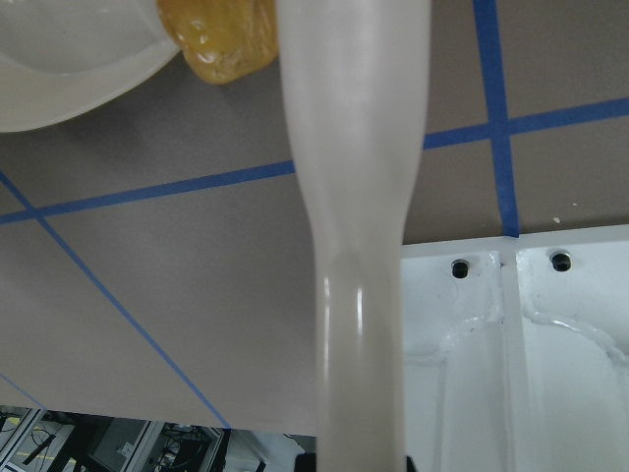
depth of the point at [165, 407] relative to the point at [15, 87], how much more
The point at [165, 407] sits 341 mm further back.
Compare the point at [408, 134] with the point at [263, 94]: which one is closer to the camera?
Closer: the point at [408, 134]
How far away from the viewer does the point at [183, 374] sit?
562 mm from the camera.
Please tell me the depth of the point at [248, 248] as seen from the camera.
Looks like 371 mm.
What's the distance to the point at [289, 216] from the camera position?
Estimated at 336 mm.
